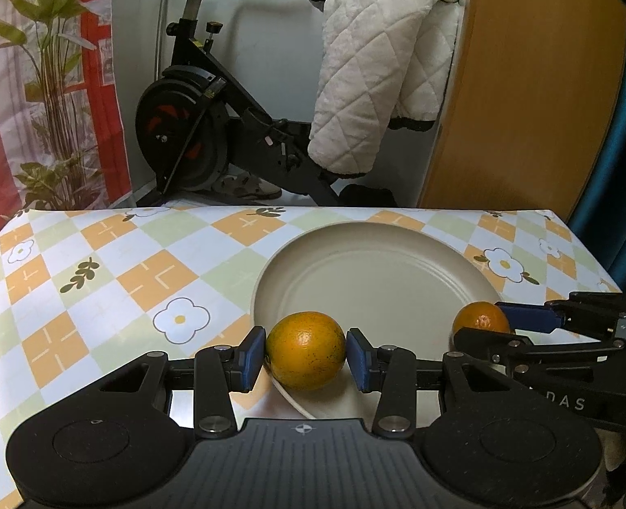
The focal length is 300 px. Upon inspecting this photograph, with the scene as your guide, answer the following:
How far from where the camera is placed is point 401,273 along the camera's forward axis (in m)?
0.254

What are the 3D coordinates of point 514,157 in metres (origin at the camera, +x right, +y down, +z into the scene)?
(0.357, -0.173, 0.434)

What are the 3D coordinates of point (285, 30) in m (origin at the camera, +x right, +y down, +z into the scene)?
(-0.094, -0.840, 0.912)

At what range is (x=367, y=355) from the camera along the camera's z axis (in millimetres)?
114

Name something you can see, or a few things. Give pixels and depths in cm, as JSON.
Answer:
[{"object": "white quilted garment", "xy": [376, 80], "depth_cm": 53.5}]

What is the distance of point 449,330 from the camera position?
0.214m

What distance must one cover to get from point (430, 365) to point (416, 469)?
0.182 ft

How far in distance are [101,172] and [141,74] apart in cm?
61.4

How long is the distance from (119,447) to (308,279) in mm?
197

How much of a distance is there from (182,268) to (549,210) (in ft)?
2.020

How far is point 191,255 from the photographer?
259 millimetres

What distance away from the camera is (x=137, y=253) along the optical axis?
0.253m

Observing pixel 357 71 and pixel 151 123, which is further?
pixel 151 123

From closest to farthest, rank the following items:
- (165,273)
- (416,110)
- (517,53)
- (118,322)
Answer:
(118,322) → (165,273) → (517,53) → (416,110)

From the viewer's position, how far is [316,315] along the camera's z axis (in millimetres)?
148

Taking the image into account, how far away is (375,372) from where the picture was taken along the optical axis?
0.341 feet

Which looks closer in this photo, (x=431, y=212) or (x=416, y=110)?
(x=431, y=212)

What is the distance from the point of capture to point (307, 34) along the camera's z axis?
902 millimetres
